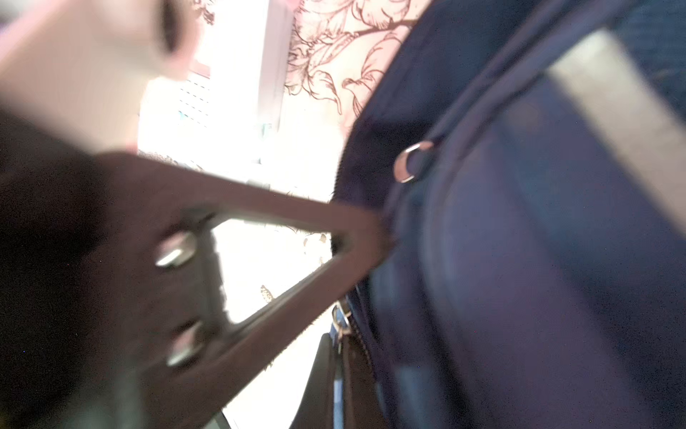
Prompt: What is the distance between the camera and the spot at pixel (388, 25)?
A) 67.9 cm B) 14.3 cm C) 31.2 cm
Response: B)

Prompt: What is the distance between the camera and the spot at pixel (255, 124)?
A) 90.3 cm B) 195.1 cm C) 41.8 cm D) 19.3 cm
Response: D)

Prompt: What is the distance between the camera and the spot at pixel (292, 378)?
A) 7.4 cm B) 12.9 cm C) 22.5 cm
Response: C)

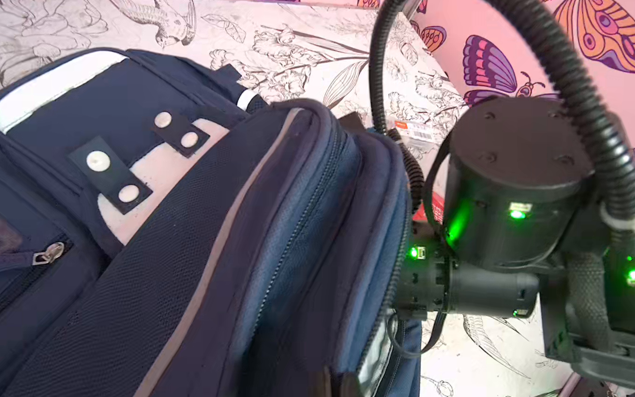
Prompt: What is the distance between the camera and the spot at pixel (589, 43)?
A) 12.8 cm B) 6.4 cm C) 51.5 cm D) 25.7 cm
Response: C)

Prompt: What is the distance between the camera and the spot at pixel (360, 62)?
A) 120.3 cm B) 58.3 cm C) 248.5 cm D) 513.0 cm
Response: B)

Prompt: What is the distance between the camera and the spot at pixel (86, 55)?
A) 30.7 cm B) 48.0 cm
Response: A)

